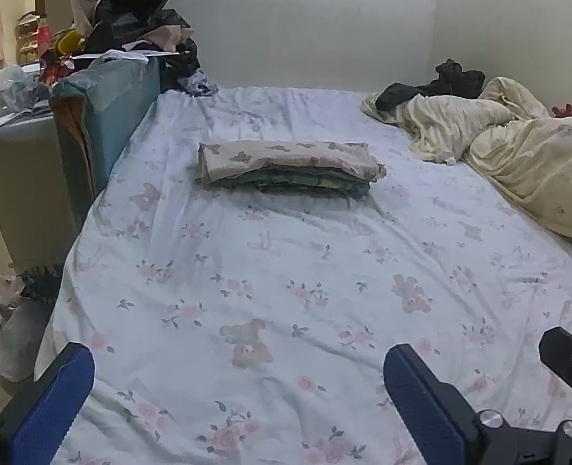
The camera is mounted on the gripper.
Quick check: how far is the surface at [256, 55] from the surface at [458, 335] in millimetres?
1587 millimeters
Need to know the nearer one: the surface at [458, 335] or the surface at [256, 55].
The surface at [458, 335]
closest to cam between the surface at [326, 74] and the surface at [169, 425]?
The surface at [169, 425]
